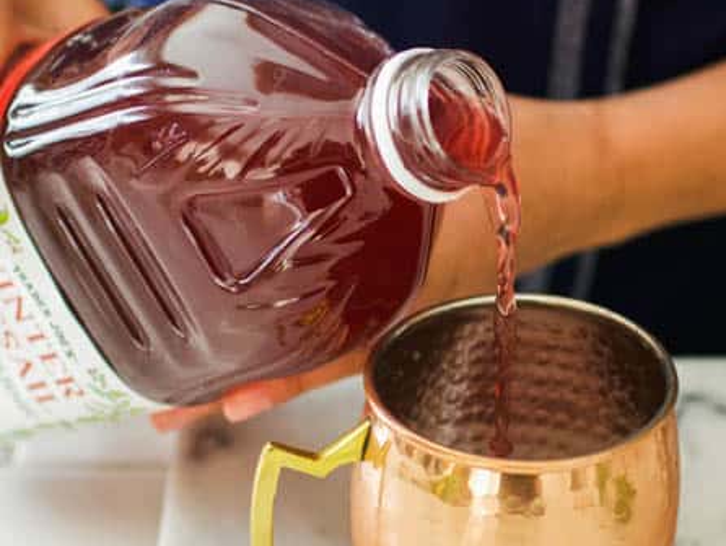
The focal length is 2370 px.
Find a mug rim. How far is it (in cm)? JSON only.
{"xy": [507, 460], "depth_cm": 60.1}
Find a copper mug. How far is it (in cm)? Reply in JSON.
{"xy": [502, 522], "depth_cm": 60.4}
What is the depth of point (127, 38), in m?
0.691
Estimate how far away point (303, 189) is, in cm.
66.4
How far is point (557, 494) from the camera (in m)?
0.603
